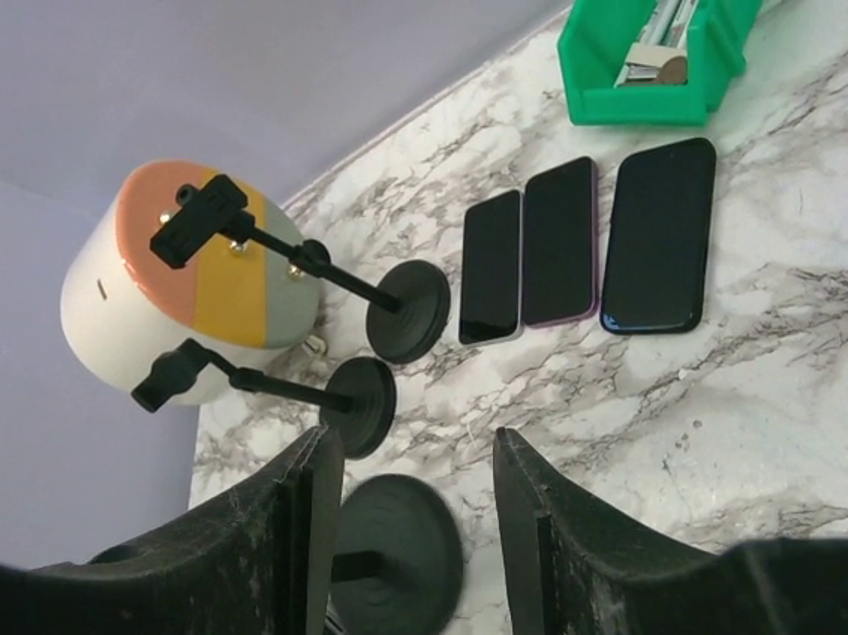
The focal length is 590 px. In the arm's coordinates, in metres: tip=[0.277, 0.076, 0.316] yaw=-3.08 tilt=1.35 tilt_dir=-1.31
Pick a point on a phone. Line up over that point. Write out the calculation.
Phone: pixel (658, 250)
Spot straight below the gripper: (763, 534)
Error right in the picture ≈ -0.024 m
Error up in the picture ≈ 0.207 m
Picture right, in the arm's axes = (cos(yaw), sin(yaw)) = (cos(-3.08), sin(-3.08)) = (-0.998, -0.062)
Picture up, in the arm's axes = (-sin(yaw), cos(yaw)) = (0.062, -0.998)
Move = error right × picture right + error up × picture up = -0.024 × (-0.998, -0.062) + 0.207 × (0.062, -0.998) = (0.037, -0.205) m
Goal = tip + move = (0.277, 0.076) + (0.037, -0.205) = (0.314, -0.129) m
Distance to move = √(0.037² + (-0.205)²) = 0.208 m
Lined up already (within 0.02 m)? 0.208 ≥ 0.02, so no
